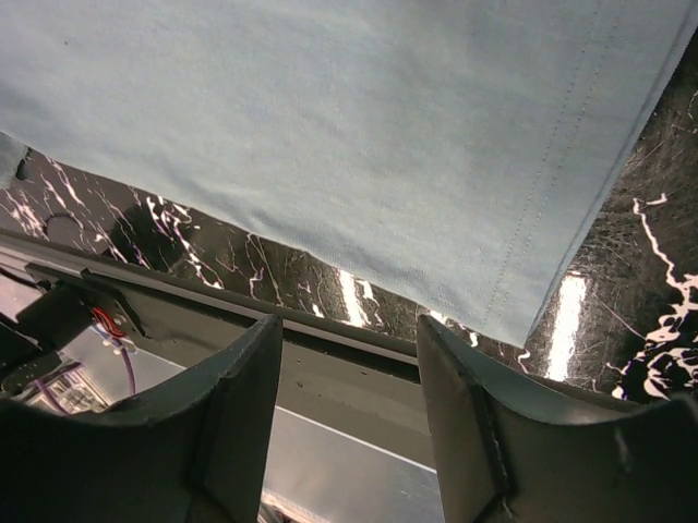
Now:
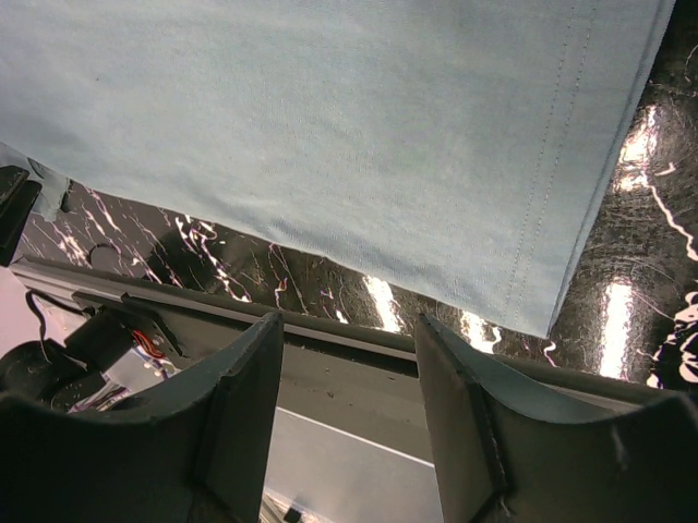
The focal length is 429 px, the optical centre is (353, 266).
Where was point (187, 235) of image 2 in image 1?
[158, 217]
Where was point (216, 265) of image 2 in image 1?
[188, 249]
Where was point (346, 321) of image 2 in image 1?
[322, 316]
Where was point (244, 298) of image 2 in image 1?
[216, 284]
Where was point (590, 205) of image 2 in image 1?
[581, 226]
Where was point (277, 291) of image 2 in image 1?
[252, 280]
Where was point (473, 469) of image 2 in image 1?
on the gripper
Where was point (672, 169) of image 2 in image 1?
[663, 199]
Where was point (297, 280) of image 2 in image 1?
[274, 272]
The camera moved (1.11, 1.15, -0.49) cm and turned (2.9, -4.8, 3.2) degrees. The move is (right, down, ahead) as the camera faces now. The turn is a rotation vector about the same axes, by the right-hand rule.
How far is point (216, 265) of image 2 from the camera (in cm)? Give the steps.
Same point in image 1: (188, 249)
Lens distortion: small
Without the rotation = (188, 249) rotated by (-2.9, 4.8, -3.2) degrees = (228, 279)
Disparity in y = 279 − 265 = 14 px
Pixels from centre = 279 − 266 = 13 px
Depth = (focal length × move down − pixels from centre × move ahead) / disparity = (429 × 1.15 − 13 × (-0.49)) / 14 = (493.35 − (-6.37)) / 14 = 499.72 / 14 = 35.7 cm
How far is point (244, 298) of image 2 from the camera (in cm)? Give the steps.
Same point in image 1: (216, 284)
Lens distortion: small
Without the rotation = (216, 284) rotated by (-2.9, 4.8, -3.2) degrees = (256, 312)
Disparity in y = 312 − 298 = 14 px
Pixels from centre = 312 − 266 = 46 px
Depth = (focal length × move down − pixels from centre × move ahead) / disparity = (429 × 1.15 − 46 × (-0.49)) / 14 = (493.35 − (-22.54)) / 14 = 515.89 / 14 = 36.8 cm
